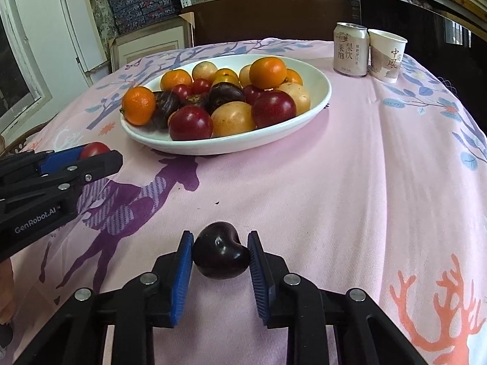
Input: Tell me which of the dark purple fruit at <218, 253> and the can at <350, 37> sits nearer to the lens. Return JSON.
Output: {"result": "dark purple fruit"}
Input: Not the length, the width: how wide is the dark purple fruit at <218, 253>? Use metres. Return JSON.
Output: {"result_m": 0.026}
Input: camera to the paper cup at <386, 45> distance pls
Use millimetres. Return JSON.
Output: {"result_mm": 223}
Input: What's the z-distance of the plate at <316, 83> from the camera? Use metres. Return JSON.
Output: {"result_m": 0.231}
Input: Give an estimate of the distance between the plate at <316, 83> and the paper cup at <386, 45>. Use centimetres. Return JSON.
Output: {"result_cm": 17.1}
